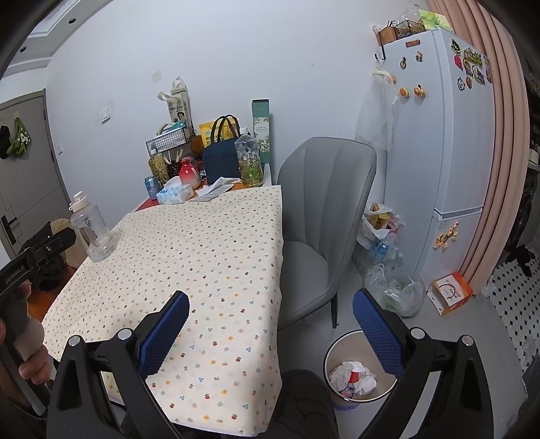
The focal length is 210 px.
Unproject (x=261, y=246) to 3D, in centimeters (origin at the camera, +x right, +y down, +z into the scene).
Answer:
(-1.9, 3.3, 46.6)

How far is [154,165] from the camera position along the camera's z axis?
2.948 feet

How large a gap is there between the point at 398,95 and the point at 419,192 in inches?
20.32

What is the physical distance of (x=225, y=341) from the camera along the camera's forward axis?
0.276 m

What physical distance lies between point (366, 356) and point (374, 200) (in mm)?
992

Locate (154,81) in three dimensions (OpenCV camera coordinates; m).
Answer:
(-0.696, -0.900, 0.853)

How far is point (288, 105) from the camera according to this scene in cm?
98.0

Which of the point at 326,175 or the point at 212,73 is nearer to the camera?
the point at 326,175

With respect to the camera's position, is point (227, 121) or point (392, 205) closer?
point (227, 121)

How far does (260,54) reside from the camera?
2.672 ft

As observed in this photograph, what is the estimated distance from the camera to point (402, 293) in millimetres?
842

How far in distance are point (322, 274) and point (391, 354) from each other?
724mm

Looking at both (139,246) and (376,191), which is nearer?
(139,246)

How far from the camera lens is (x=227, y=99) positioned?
957 millimetres

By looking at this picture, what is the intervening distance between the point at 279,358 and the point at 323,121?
128.1 centimetres

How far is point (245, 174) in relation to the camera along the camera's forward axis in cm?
77.3

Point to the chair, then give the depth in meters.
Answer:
[321, 209], 0.810 meters

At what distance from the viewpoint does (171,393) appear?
19.9 cm
